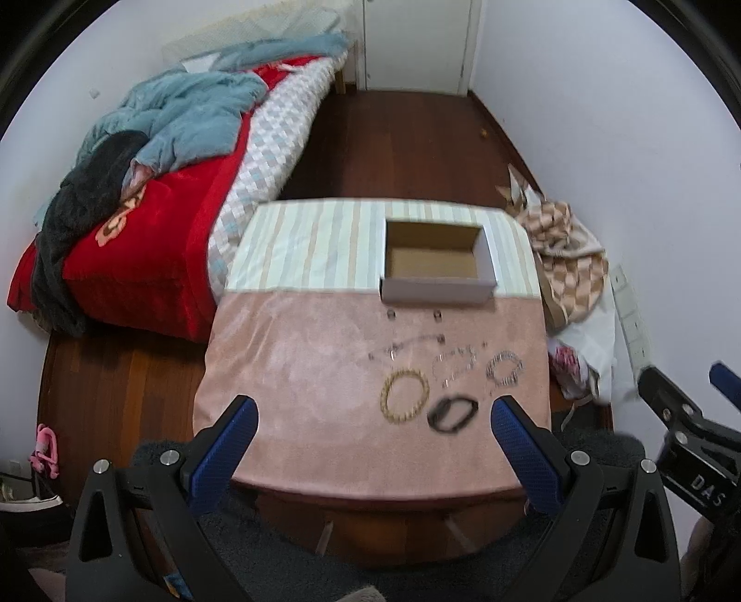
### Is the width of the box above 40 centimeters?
no

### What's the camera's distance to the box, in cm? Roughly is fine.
around 49 centimeters

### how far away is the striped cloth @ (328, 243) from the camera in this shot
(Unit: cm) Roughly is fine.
around 52 centimeters

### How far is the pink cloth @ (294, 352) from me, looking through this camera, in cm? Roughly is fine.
around 43 centimeters

